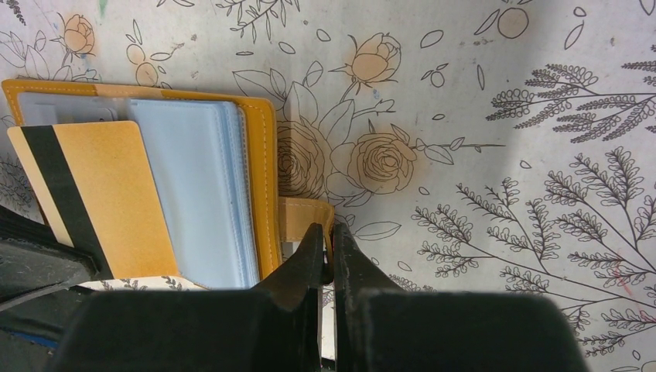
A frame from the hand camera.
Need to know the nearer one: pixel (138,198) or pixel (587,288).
pixel (587,288)
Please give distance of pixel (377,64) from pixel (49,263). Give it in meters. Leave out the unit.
0.18
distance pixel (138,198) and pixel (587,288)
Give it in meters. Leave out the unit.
0.20
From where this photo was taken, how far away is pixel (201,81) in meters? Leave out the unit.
0.15
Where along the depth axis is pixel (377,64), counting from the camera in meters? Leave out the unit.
0.12
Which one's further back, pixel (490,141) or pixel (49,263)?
pixel (49,263)
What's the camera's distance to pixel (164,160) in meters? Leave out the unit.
0.15
